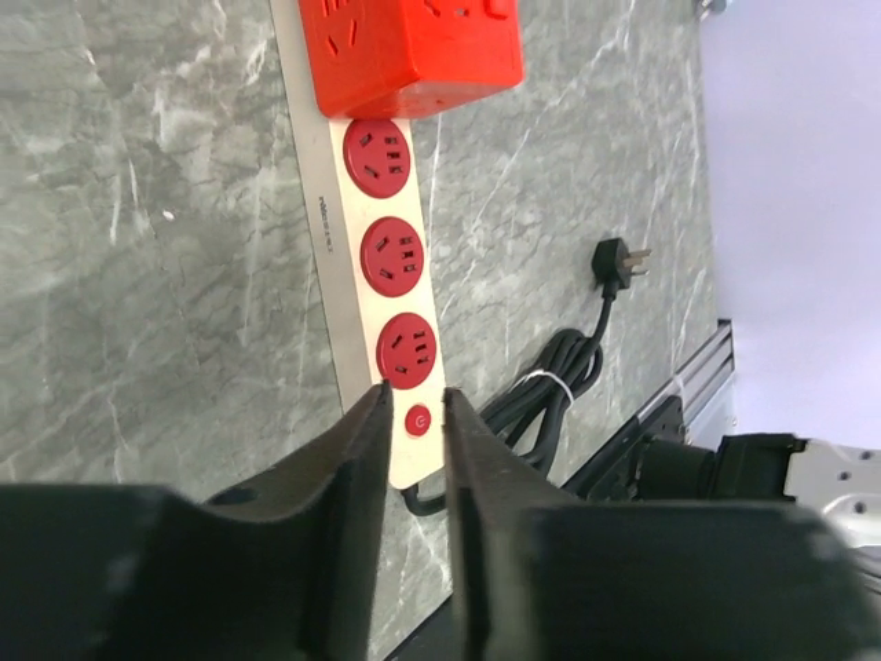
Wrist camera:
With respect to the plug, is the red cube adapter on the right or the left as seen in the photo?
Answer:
left
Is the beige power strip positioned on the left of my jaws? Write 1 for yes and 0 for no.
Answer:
1
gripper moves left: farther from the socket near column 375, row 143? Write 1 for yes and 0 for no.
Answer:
0
